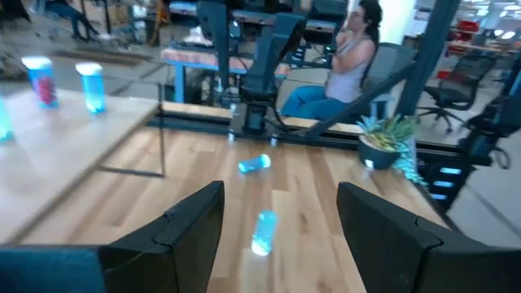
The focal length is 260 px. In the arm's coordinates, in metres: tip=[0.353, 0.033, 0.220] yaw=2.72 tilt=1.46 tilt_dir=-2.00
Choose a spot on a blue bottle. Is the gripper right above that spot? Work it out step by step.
Blue bottle: at (266, 220)
Spot straight below the gripper: below the image
Offset right in the image ≈ 0.012 m
Offset up in the image ≈ 0.175 m
Image right, in the arm's axes = (cos(yaw), sin(yaw)) = (cos(2.72), sin(2.72)) = (-0.912, 0.409)
Image up, in the arm's axes = (-sin(yaw), cos(yaw)) = (-0.409, -0.912)
Move = offset right × image right + offset up × image up = 0.012 × (-0.912, 0.409) + 0.175 × (-0.409, -0.912) = (-0.083, -0.155) m
New position = tip + move = (0.353, 0.033) + (-0.083, -0.155) = (0.270, -0.122) m
Length of the move = √((-0.083)² + (-0.155)²) = 0.176 m
Lined up (within 0.02 m)? 0.176 ≥ 0.02, so no
